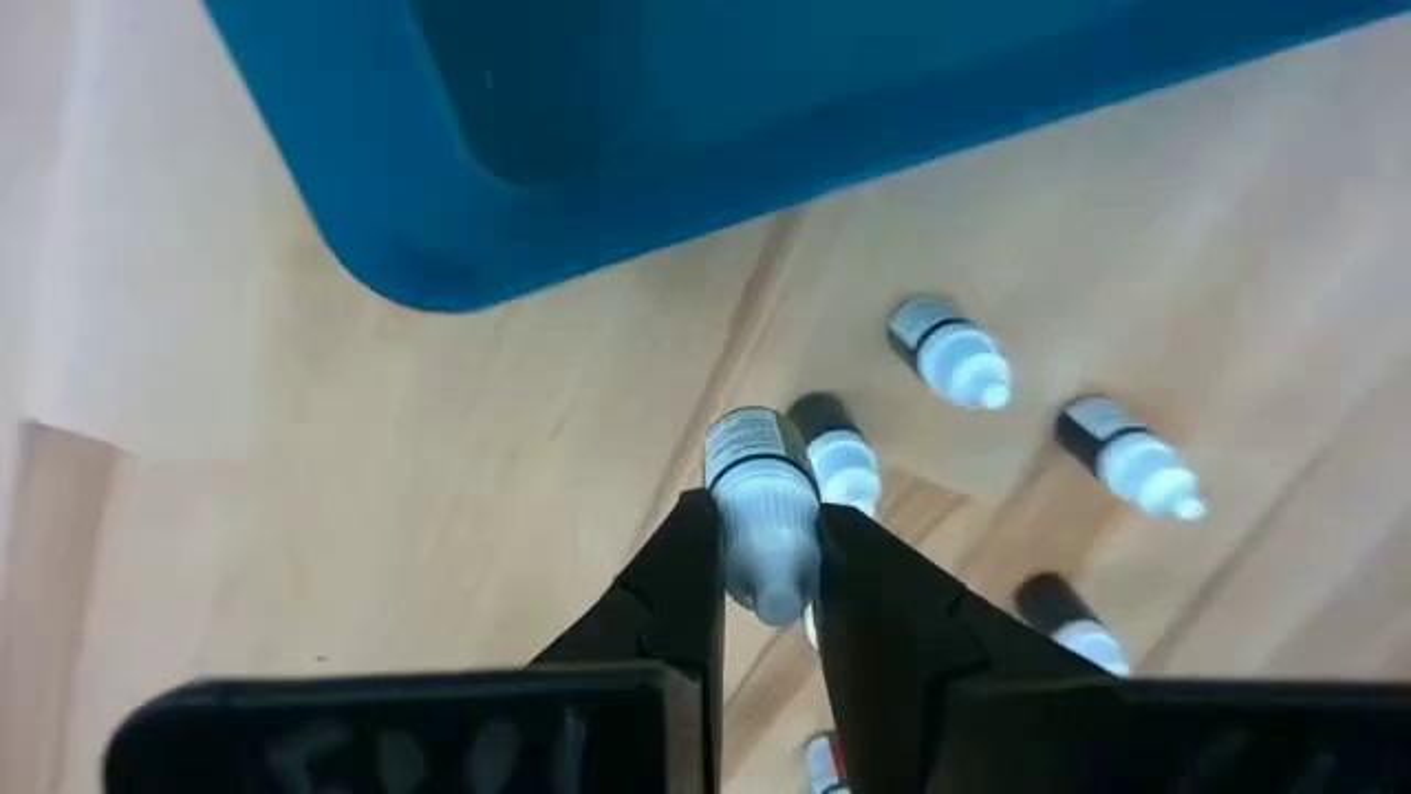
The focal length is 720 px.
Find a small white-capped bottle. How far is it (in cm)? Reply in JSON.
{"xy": [949, 349], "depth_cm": 16.6}
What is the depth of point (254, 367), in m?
0.19
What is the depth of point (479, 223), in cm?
15.8
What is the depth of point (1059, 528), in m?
0.23
